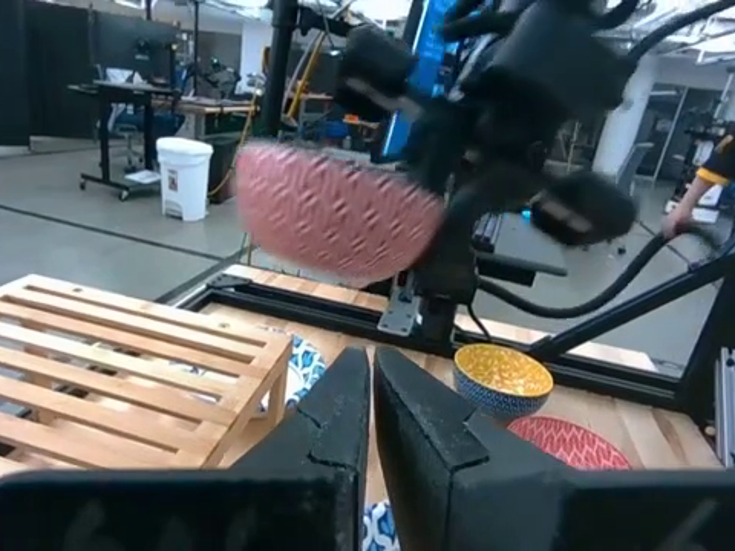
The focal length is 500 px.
For point (135, 71) versus the bowl @ (337, 207), the deeper object is point (135, 71).
The camera sees point (412, 66) at a depth of 0.27 m.
From where the picture was taken, point (2, 440) is about 0.24 m away.
The estimated distance from the bowl @ (337, 207) to point (683, 121) is 5.57 m.
